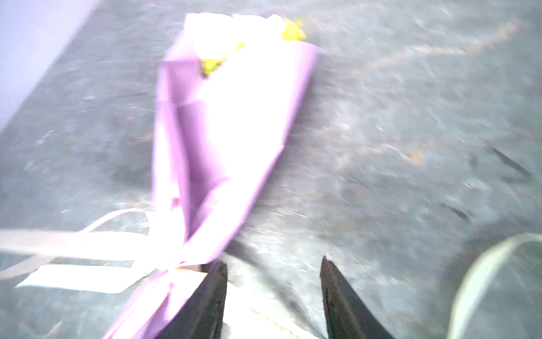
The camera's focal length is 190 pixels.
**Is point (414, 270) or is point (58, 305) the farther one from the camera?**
Point (58, 305)

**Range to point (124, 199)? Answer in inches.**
11.1 inches

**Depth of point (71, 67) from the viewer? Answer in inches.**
17.2 inches

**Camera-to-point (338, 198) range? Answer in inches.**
8.4 inches

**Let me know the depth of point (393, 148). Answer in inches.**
8.6 inches

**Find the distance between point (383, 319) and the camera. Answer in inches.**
6.8 inches

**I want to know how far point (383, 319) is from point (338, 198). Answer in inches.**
4.2 inches

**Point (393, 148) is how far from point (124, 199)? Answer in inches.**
14.6 inches

